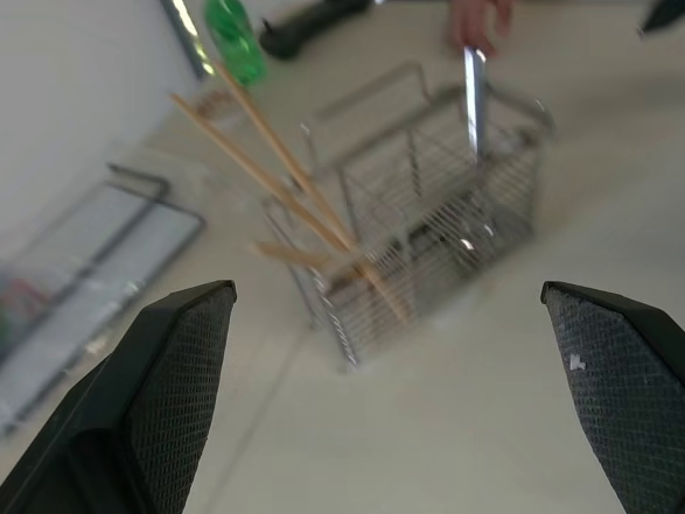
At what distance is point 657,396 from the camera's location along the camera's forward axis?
0.217 feet

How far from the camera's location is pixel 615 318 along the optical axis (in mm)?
77

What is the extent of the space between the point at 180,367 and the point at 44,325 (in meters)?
0.480

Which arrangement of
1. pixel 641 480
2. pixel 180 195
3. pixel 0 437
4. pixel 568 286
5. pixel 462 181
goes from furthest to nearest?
pixel 180 195 → pixel 0 437 → pixel 462 181 → pixel 568 286 → pixel 641 480

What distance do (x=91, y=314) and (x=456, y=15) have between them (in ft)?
1.925

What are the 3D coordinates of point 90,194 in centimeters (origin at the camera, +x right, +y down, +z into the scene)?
(-32.8, -8.2, 60.0)

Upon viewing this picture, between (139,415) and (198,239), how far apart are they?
47.0cm

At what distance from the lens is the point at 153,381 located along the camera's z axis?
0.210 ft

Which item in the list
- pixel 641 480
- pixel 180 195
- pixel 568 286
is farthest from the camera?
pixel 180 195

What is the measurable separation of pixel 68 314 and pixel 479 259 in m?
0.408

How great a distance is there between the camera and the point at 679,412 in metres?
0.062

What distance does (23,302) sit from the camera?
1.586 feet

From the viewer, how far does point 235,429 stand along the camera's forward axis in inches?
14.17

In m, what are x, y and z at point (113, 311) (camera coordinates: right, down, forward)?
(-0.231, 0.056, 0.465)

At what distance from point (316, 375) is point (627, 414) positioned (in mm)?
317

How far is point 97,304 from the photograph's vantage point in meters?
0.473

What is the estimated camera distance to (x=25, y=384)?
42.7 centimetres

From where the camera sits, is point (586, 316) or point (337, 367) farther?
point (337, 367)

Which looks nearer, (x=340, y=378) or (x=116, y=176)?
(x=340, y=378)

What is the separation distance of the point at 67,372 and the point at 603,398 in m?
0.469

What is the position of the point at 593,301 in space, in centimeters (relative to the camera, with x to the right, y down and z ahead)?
(4.6, 0.8, 8.4)

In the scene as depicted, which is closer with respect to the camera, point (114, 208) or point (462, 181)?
point (462, 181)

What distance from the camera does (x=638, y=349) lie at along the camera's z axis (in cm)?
7.0
